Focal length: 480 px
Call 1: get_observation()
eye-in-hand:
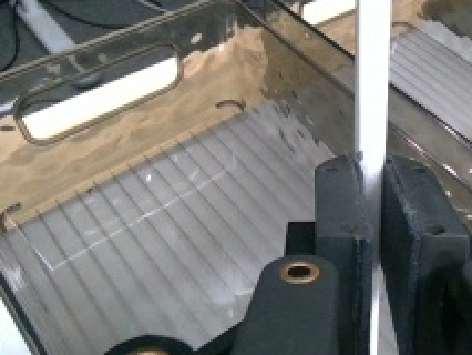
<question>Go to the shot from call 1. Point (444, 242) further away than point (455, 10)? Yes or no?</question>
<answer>no</answer>
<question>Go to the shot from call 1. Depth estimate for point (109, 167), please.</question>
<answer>29.1 cm</answer>
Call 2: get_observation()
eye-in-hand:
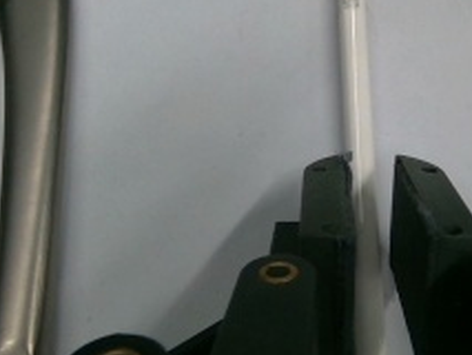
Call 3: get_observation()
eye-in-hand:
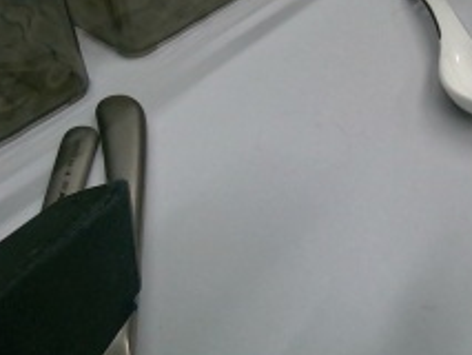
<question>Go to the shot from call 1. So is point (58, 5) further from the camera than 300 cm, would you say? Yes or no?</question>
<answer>no</answer>
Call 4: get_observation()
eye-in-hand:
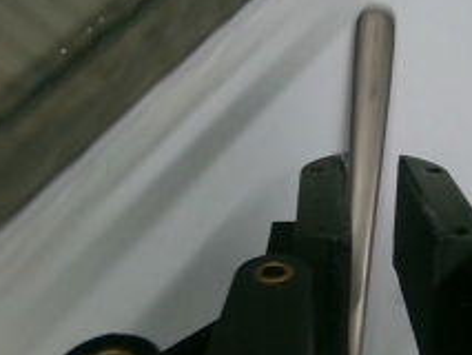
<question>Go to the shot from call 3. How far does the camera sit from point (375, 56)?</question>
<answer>24.1 cm</answer>
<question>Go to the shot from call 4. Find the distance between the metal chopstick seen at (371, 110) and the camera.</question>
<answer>14.2 cm</answer>
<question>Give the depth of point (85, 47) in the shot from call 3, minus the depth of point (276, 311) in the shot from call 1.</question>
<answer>18.1 cm</answer>
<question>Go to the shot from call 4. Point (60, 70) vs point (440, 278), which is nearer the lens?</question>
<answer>point (440, 278)</answer>
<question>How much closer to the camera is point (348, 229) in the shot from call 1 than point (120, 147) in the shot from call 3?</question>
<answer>11.9 cm</answer>
